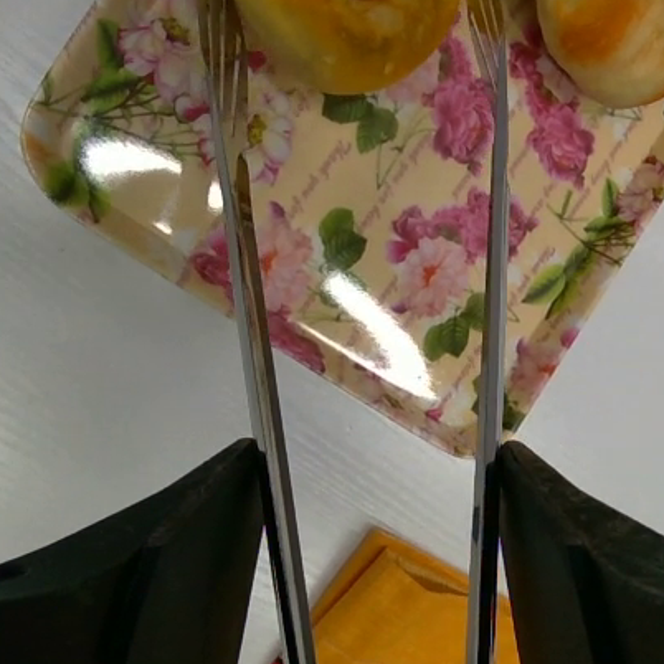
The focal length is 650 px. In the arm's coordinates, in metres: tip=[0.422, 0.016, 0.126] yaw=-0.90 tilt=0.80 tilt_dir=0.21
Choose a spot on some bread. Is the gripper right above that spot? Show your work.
Bread: pixel (635, 37)
Spot straight below the gripper: (272, 371)
Offset right in the image ≈ 0.120 m
Offset up in the image ≈ 0.117 m
Image right, in the arm's axes = (cos(yaw), sin(yaw)) = (cos(-0.90), sin(-0.90)) = (0.622, -0.783)
Image up, in the arm's axes = (-sin(yaw), cos(yaw)) = (0.783, 0.622)
Move = offset right * image right + offset up * image up = 0.120 * (0.622, -0.783) + 0.117 * (0.783, 0.622) = (0.166, -0.021) m
New position = tip + move = (0.422, 0.016) + (0.166, -0.021) = (0.588, -0.005) m
Distance to move = sqrt(0.166^2 + (-0.021)^2) = 0.167 m
Lined up (within 0.02 m)? 0.167 >= 0.02, so no
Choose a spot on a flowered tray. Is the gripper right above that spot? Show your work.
Flowered tray: pixel (370, 195)
Spot straight below the gripper: (272, 371)
Offset right in the image ≈ 0.039 m
Offset up in the image ≈ 0.065 m
Image right, in the arm's axes = (cos(yaw), sin(yaw)) = (cos(-0.90), sin(-0.90)) = (0.622, -0.783)
Image up, in the arm's axes = (-sin(yaw), cos(yaw)) = (0.783, 0.622)
Move = offset right * image right + offset up * image up = 0.039 * (0.622, -0.783) + 0.065 * (0.783, 0.622) = (0.075, 0.010) m
New position = tip + move = (0.422, 0.016) + (0.075, 0.010) = (0.497, 0.026) m
Distance to move = sqrt(0.075^2 + 0.010^2) = 0.076 m
Lined up (within 0.02 m)? 0.076 >= 0.02, so no
